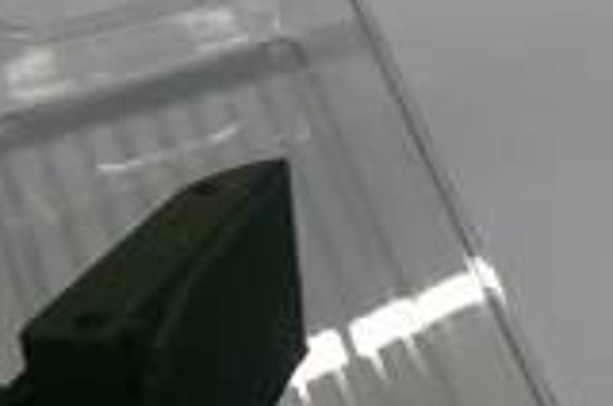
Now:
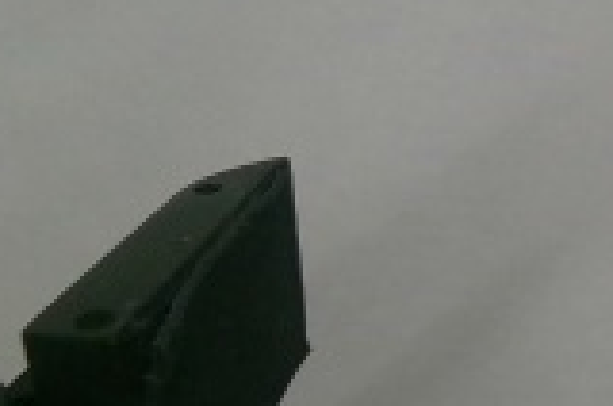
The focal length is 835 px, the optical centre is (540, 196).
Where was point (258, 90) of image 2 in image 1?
out of view
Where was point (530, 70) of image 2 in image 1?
out of view
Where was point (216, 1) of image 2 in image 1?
out of view
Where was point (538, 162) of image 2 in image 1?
out of view
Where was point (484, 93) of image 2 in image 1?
out of view
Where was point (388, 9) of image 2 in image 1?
out of view
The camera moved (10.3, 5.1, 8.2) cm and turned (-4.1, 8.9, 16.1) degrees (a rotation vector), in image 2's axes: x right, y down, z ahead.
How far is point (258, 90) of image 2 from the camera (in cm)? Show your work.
Same point in image 1: out of view, so can't triangulate
Depth by eye ≈ 17.5 cm
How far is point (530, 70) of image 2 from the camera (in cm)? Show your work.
Same point in image 1: out of view, so can't triangulate
Depth by eye ≈ 19.1 cm
